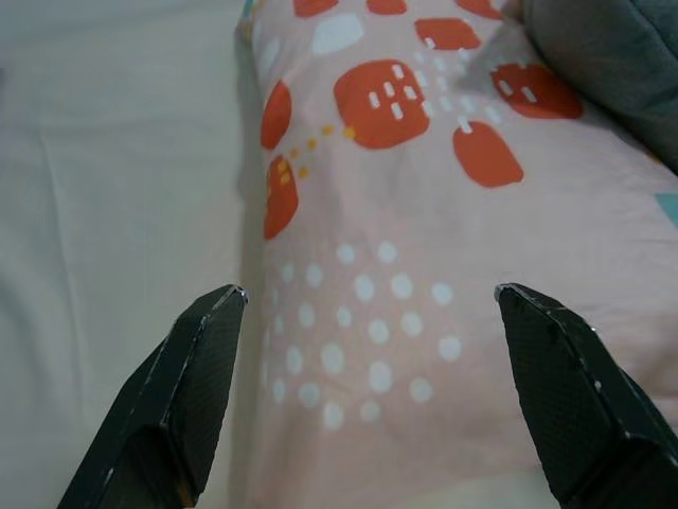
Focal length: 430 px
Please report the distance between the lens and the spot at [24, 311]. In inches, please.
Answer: 16.5 inches
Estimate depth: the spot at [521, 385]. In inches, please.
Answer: 3.8 inches
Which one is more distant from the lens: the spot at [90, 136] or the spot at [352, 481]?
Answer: the spot at [90, 136]
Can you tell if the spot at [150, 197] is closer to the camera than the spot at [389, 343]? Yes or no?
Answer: no
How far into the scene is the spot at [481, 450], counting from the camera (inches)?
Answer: 10.4 inches
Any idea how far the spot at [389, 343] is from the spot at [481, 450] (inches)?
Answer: 3.8 inches
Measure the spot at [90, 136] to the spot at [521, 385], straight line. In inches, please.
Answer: 24.1 inches
